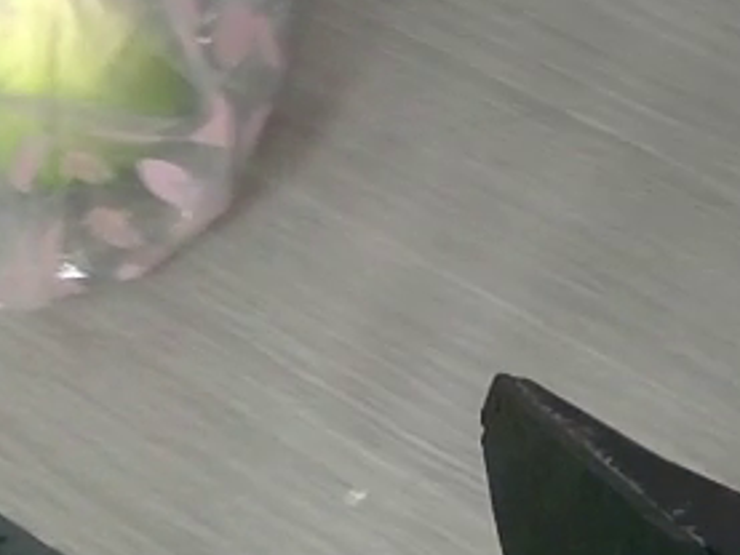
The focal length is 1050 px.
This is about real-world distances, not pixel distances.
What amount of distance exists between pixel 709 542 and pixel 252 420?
1.261ft

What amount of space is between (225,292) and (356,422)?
8.1 centimetres

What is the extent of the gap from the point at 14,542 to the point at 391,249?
22.4 cm

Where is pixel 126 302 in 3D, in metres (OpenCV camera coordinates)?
(-0.111, 0.012, 0.466)

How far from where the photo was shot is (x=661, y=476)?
10.8 centimetres

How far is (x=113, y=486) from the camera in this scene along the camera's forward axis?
46.9cm

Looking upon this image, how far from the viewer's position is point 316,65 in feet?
1.508

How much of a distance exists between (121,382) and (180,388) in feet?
0.091

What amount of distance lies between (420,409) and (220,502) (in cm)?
9.9

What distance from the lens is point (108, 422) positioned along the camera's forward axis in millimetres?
468

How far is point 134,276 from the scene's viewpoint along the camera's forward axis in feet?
1.500

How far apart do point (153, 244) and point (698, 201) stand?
0.741ft

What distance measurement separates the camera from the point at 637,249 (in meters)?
0.451

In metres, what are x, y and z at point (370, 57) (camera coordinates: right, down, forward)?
(-0.001, -0.096, 0.458)

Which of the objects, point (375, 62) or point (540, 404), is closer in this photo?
point (540, 404)

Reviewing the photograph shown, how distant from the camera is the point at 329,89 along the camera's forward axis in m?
0.459

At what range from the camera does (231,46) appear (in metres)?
0.450

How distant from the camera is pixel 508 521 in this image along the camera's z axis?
14.2cm

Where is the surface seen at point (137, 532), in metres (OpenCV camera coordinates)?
(-0.106, 0.116, 0.468)

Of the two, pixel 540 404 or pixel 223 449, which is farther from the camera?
pixel 223 449
